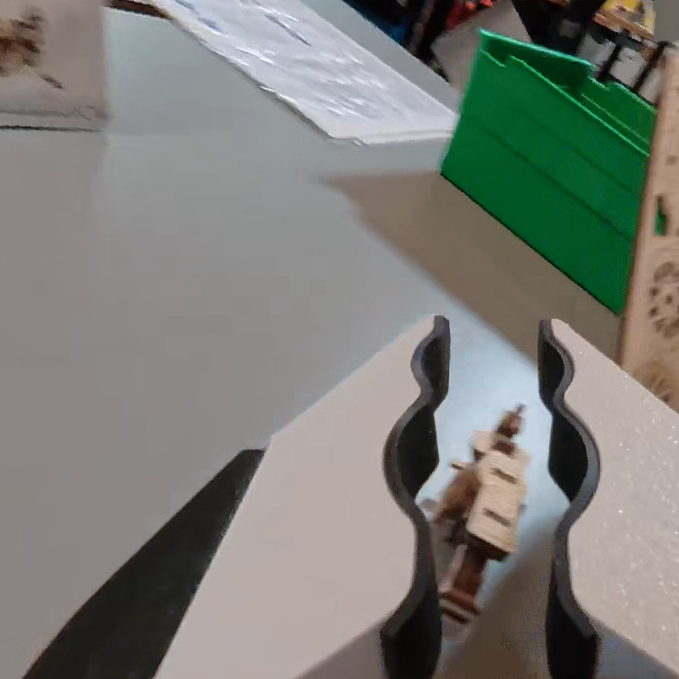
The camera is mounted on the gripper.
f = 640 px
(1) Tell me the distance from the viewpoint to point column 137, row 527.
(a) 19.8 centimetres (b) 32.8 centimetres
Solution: (a) 19.8 centimetres
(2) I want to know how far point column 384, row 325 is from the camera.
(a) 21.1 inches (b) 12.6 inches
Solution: (b) 12.6 inches
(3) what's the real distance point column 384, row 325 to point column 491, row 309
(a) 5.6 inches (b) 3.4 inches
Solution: (b) 3.4 inches
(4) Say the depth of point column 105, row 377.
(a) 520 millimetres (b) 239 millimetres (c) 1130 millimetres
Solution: (b) 239 millimetres
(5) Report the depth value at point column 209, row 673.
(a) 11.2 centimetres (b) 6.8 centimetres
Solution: (b) 6.8 centimetres
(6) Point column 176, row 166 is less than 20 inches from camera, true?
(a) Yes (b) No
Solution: (a) Yes
